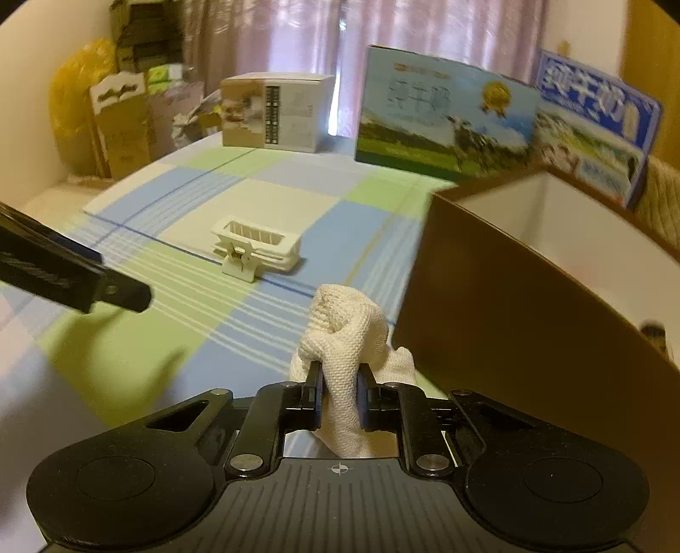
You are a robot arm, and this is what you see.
Which one is farther, camera-wise: the surface at column 434, row 238 or the surface at column 549, row 323?
the surface at column 434, row 238
Which of these is closer to the viewer: the surface at column 303, row 236 or the surface at column 592, row 408?
the surface at column 592, row 408
What's the z-distance of the surface at column 476, row 255 from the camera?
0.139 m
From the camera's point of view, is the surface at column 584, row 156 or the surface at column 198, row 236 farther away?
the surface at column 584, row 156
Let me check the distance from the surface at column 592, row 408 to the surface at column 303, row 236.
0.284 m
